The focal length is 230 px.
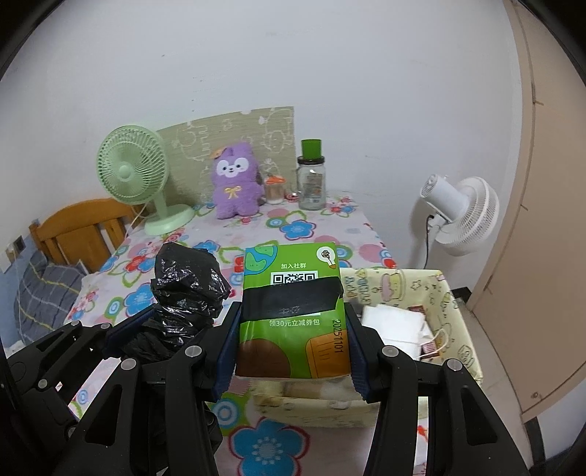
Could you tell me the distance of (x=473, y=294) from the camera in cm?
104.8

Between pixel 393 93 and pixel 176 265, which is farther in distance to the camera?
pixel 393 93

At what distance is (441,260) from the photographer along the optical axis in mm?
954

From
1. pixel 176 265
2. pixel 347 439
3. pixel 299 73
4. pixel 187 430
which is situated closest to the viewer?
pixel 187 430

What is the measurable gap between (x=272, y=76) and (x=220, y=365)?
2.330 feet

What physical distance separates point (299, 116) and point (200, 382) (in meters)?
0.699

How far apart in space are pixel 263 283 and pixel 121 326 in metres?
0.097

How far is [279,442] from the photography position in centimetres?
17.7

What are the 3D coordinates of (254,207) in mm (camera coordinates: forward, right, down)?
(615, -102, -120)

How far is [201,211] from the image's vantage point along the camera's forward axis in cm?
68.0

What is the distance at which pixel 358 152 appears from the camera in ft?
2.174

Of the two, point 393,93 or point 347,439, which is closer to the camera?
point 347,439

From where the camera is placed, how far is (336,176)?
709 millimetres

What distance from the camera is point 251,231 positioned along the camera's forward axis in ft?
1.783

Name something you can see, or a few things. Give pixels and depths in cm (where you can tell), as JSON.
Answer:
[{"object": "cream fabric basket", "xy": [447, 316], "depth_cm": 19.6}, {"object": "green-lidded glass jar", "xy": [311, 182]}, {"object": "green desk fan", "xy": [132, 171], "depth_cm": 42.5}, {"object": "beige door", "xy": [541, 219]}, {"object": "white fan", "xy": [461, 212], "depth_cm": 56.9}, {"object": "small orange-lidded pot", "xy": [274, 190], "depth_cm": 64.3}]

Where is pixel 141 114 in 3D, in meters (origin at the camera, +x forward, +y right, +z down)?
(0.524, -0.497, -0.456)

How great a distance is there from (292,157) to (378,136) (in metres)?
0.296

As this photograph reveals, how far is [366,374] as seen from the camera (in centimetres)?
6.7
